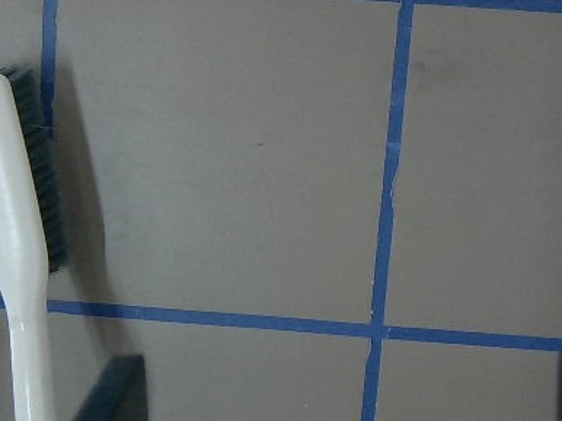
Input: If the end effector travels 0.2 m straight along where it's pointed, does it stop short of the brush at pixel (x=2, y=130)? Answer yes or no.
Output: Yes
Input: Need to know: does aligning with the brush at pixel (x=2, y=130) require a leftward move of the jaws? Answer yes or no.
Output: Yes
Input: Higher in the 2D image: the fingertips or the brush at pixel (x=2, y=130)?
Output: The brush at pixel (x=2, y=130)
